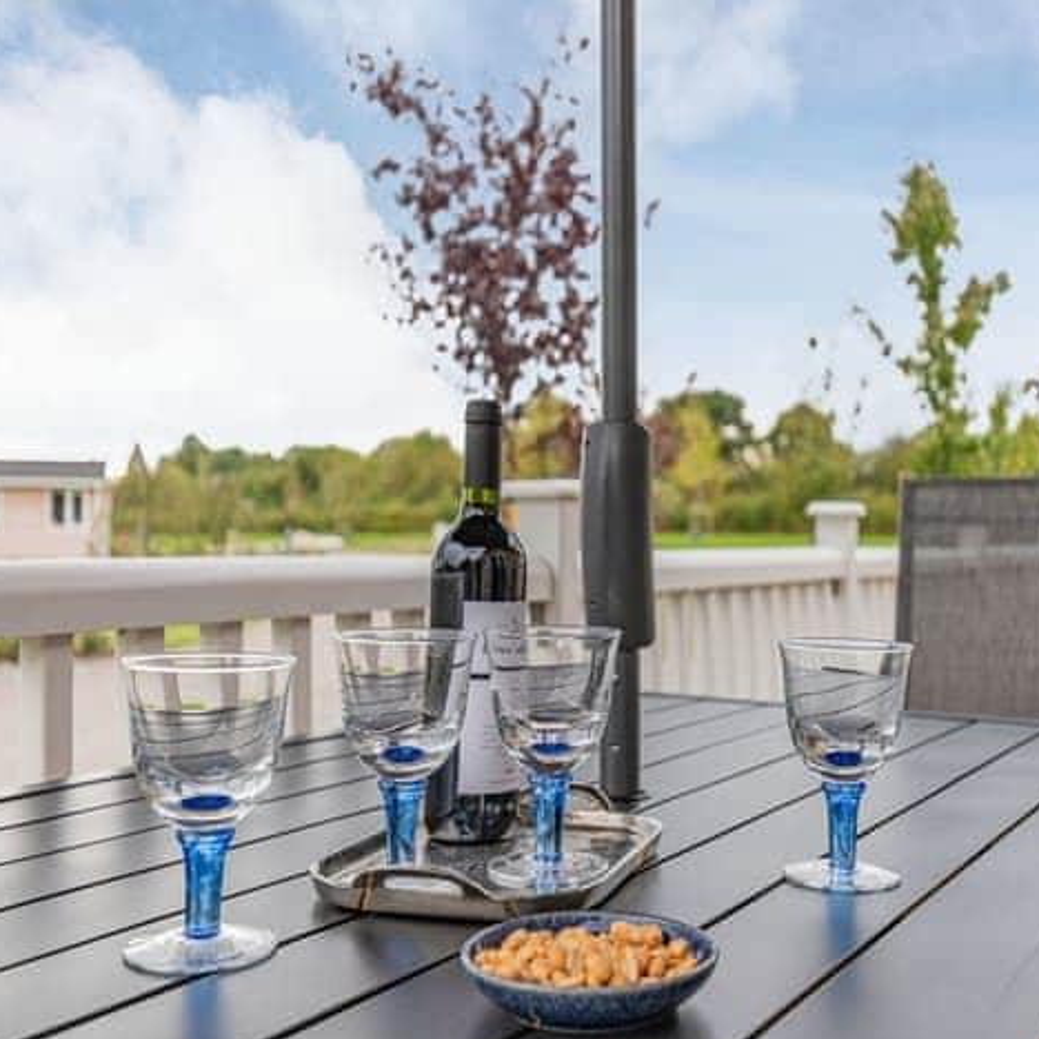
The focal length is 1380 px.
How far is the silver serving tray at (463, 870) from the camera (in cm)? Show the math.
Edge pixels: (312, 886), (658, 841)
Physical size ≈ 22.2 cm
Apparent size = √((658 - 312)² + (886 - 841)²) = 349 px
Distance from the camera = focal length × physical size / apparent size = 1380 × 22.2 / 349 = 87.8 cm
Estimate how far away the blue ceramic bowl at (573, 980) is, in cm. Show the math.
Edge pixels: (460, 961), (719, 961)
Physical size ≈ 12.4 cm
Apparent size = 719 - 460 = 259 px
Distance from the camera = focal length × physical size / apparent size = 1380 × 12.4 / 259 = 66.1 cm
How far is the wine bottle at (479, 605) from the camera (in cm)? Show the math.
Edge pixels: (479, 399), (474, 842)
Physical size ≈ 32.9 cm
Apparent size = √((479 - 474)² + (842 - 399)²) = 443 px
Distance from the camera = focal length × physical size / apparent size = 1380 × 32.9 / 443 = 102.5 cm
